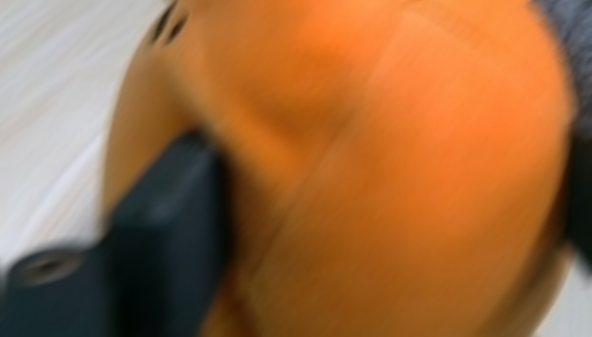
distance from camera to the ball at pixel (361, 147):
7.4cm
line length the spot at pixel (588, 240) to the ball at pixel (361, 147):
4.1cm
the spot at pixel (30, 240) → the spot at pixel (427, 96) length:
16.8cm
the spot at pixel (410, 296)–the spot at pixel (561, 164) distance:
3.4cm
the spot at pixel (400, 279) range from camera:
7.6cm
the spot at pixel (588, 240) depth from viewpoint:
8.1cm
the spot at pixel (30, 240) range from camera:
19.6cm
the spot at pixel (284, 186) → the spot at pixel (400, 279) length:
2.1cm
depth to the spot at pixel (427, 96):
7.3cm
